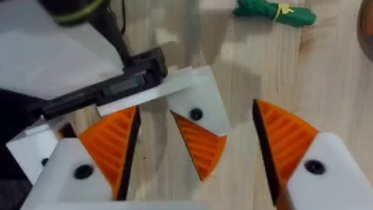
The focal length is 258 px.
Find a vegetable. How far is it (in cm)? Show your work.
Pixel: (273, 10)
Endpoints: (237, 1), (316, 16)
Apparent span = sqrt((316 - 237)^2 + (16 - 1)^2) = 80 px
Real span ≈ 10.1 cm
Distance = focal length * real span / apparent span = 258 * 10.1 / 80 = 32.6 cm
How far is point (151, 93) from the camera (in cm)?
18.5
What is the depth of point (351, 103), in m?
0.384
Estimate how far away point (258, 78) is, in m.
0.373
